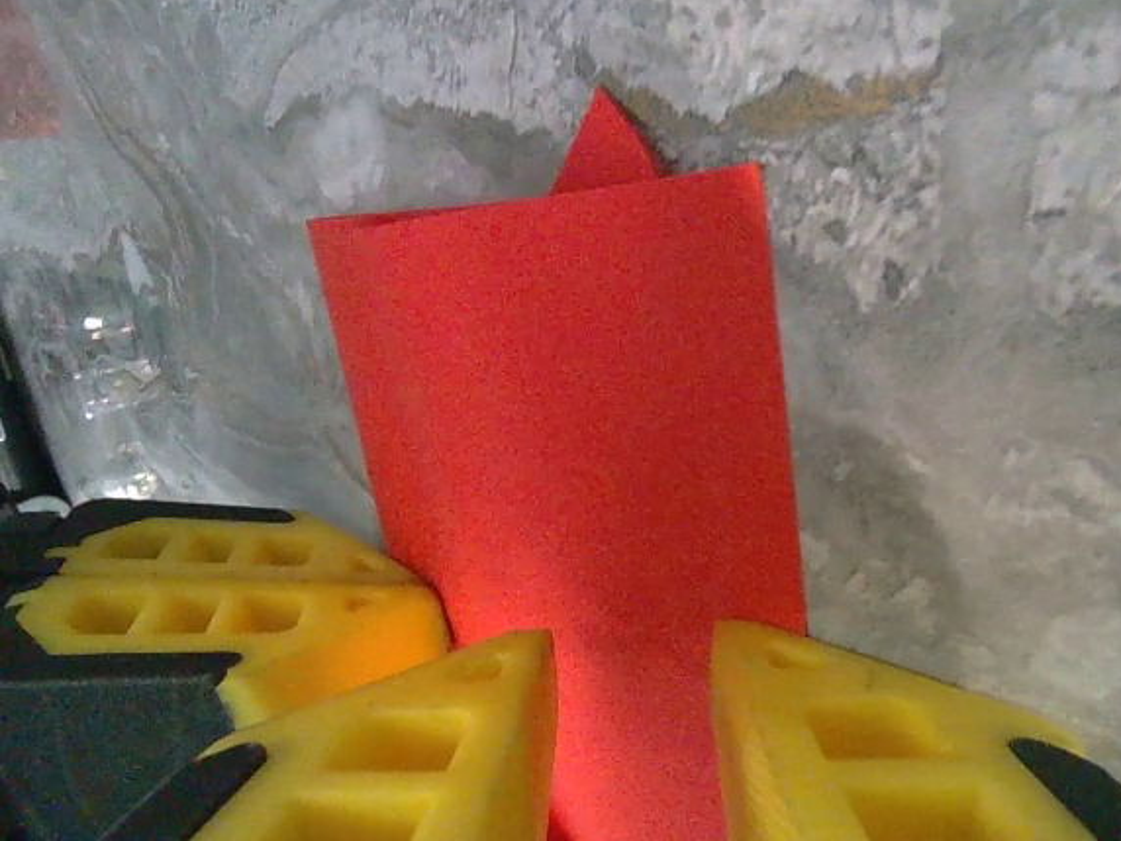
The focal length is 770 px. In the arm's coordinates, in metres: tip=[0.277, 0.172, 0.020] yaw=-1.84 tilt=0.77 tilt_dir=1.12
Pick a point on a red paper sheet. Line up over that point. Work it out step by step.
Red paper sheet: at (563, 355)
Going straight down, the gripper lands at: (662, 643)
Offset right in the picture ≈ -0.013 m
Offset up in the picture ≈ 0.036 m
Picture right, in the arm's axes = (cos(yaw), sin(yaw)) = (cos(-1.84), sin(-1.84)) = (-0.266, -0.964)
Picture up, in the arm's axes = (-sin(yaw), cos(yaw)) = (0.964, -0.266)
Move = offset right × picture right + offset up × picture up = -0.013 × (-0.266, -0.964) + 0.036 × (0.964, -0.266) = (0.038, 0.003) m
New position = tip + move = (0.277, 0.172) + (0.038, 0.003) = (0.315, 0.175) m
Length of the move = √(0.038² + 0.003²) = 0.038 m
Lined up already (within 0.02 m)? 0.038 ≥ 0.02, so no
